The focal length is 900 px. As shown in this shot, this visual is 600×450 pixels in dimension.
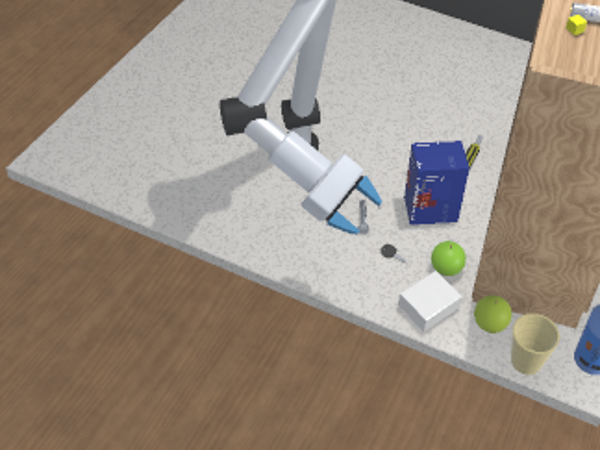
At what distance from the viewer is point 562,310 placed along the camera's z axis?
1.43 metres

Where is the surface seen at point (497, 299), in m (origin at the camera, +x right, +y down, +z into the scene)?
(0.317, 0.118, 1.428)

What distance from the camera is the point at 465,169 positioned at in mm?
1492

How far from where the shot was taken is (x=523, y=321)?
138.4 cm

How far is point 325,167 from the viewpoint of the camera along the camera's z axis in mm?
1307

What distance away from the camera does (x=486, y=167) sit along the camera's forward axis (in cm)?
168.8

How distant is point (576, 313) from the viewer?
1428 mm

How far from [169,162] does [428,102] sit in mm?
533

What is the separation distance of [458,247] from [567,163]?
0.34 metres

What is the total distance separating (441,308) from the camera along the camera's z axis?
144.1cm

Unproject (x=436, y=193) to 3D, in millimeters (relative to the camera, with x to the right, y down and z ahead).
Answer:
(236, -54, 1533)

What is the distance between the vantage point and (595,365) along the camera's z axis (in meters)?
1.38
